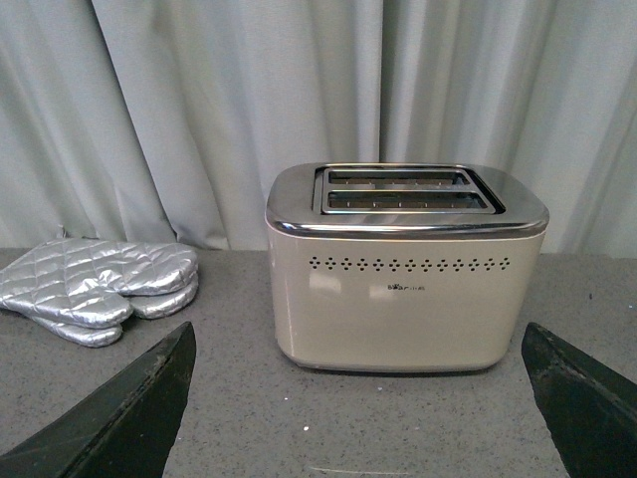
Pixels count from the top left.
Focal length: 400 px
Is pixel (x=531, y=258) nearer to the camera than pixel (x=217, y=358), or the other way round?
Should be pixel (x=531, y=258).
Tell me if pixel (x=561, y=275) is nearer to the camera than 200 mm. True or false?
false
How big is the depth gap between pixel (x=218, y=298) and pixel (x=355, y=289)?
177 mm more distance.
